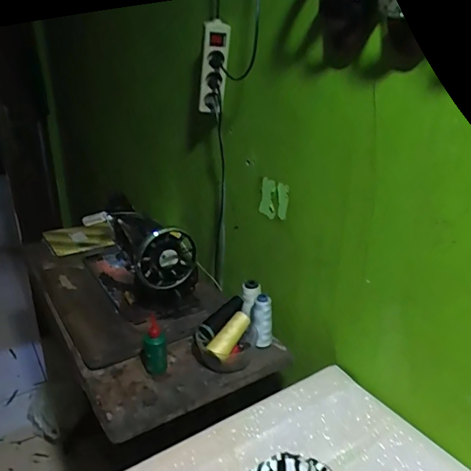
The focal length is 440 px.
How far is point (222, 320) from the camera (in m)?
0.893
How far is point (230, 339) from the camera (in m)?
0.864
